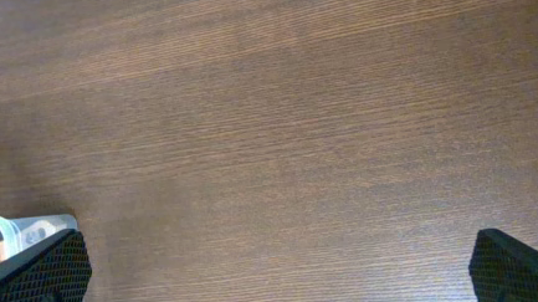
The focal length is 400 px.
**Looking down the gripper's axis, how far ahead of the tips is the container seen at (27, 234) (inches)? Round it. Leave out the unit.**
7

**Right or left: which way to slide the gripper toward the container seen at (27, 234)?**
left

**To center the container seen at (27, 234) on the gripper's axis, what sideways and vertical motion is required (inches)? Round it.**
8 to the left; 7 down

